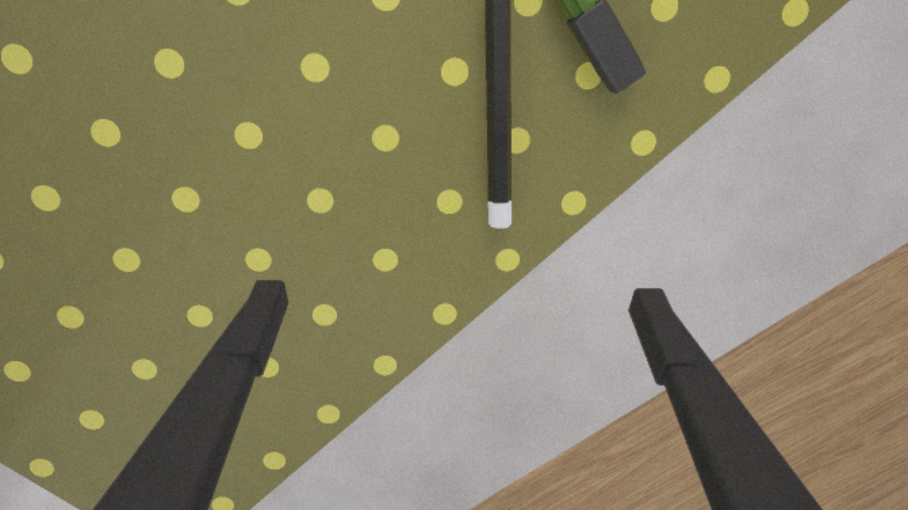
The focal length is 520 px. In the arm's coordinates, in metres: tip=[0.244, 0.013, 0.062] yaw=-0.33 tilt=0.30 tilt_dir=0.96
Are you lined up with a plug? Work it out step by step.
Plug: at (597, 30)
Spot straight below the gripper: (432, 174)
Gap right in the image: about 0.058 m
Gap up in the image: about 0.057 m
Image right, in the arm's axes = (cos(yaw), sin(yaw)) = (cos(-0.33), sin(-0.33)) = (0.946, -0.324)
Image up, in the arm's axes = (-sin(yaw), cos(yaw)) = (0.324, 0.946)
Move = gap right * image right + gap up * image up = 0.058 * (0.946, -0.324) + 0.057 * (0.324, 0.946) = (0.073, 0.035) m
Target = tip + move = (0.244, 0.013) + (0.073, 0.035) = (0.317, 0.048) m
Distance to move = sqrt(0.073^2 + 0.035^2) = 0.081 m
Lined up (within 0.02 m)? 0.081 >= 0.02, so no
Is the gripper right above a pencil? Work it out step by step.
Pencil: at (498, 91)
Spot straight below the gripper: (432, 174)
Gap right in the image: about 0.023 m
Gap up in the image: about 0.034 m
Image right, in the arm's axes = (cos(yaw), sin(yaw)) = (cos(-0.33), sin(-0.33)) = (0.946, -0.324)
Image up, in the arm's axes = (-sin(yaw), cos(yaw)) = (0.324, 0.946)
Move = gap right * image right + gap up * image up = 0.023 * (0.946, -0.324) + 0.034 * (0.324, 0.946) = (0.033, 0.025) m
Target = tip + move = (0.244, 0.013) + (0.033, 0.025) = (0.277, 0.038) m
Distance to move = sqrt(0.033^2 + 0.025^2) = 0.041 m
Lined up (within 0.02 m)? 0.041 >= 0.02, so no
